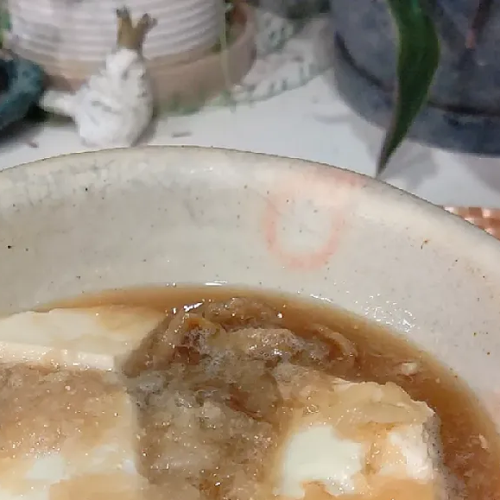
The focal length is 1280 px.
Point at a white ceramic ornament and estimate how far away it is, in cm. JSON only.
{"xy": [111, 91], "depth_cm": 41.1}
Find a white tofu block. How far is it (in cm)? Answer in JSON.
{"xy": [357, 486], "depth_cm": 28.2}
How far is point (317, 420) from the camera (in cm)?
29.8
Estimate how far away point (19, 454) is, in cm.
29.1
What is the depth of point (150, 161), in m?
0.33
